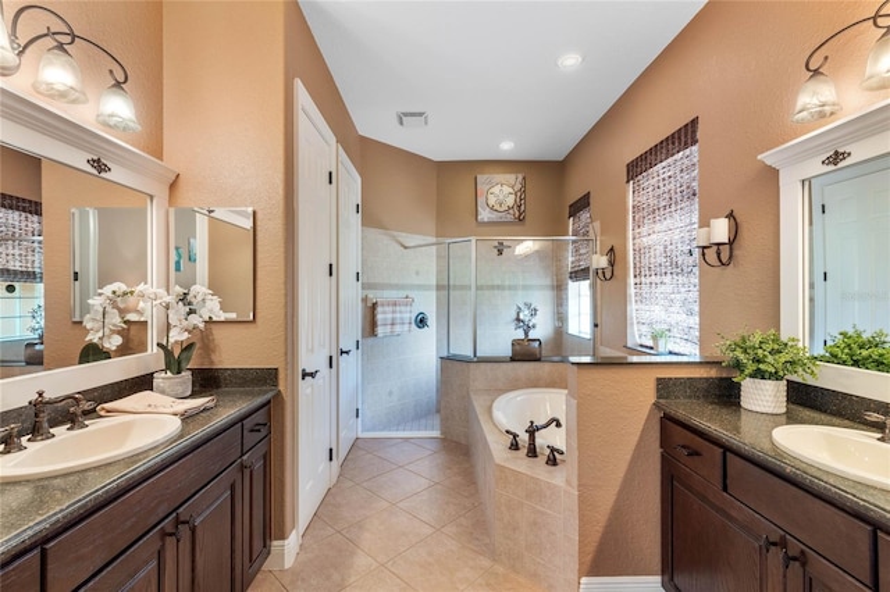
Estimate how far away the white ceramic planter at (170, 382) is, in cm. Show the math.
Edge pixels: (152, 384), (192, 384)
True size ≈ 17.7 cm
Size in pixels = 192 - 152 = 40 px
Focal length ≈ 380 px
Distance = focal length * true size / size in pixels = 380 * 17.7 / 40 = 168.2 cm
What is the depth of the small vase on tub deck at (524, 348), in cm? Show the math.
Edge pixels: (510, 350), (542, 350)
True size ≈ 29.1 cm
Size in pixels = 542 - 510 = 32 px
Distance = focal length * true size / size in pixels = 380 * 29.1 / 32 = 345.6 cm
